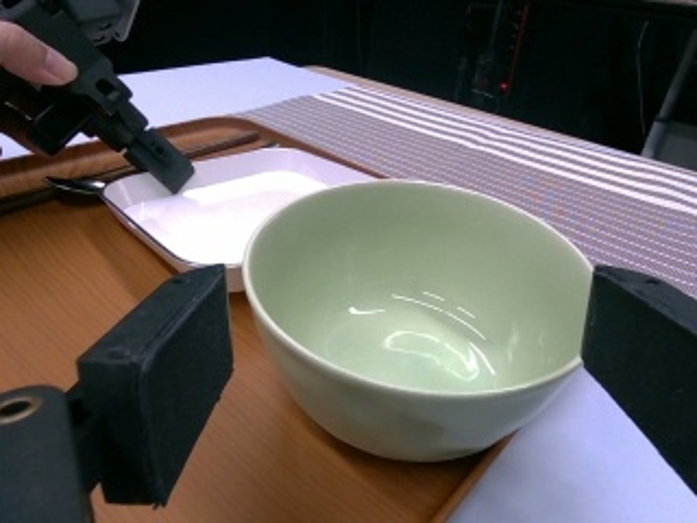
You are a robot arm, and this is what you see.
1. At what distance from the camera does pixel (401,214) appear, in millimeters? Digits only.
222
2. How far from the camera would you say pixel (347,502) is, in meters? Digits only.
0.157
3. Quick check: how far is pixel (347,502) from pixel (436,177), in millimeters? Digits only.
283
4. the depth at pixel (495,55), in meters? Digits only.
1.636
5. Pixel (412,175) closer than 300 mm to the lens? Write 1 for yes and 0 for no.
0
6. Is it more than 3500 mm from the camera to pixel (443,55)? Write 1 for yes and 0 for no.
0
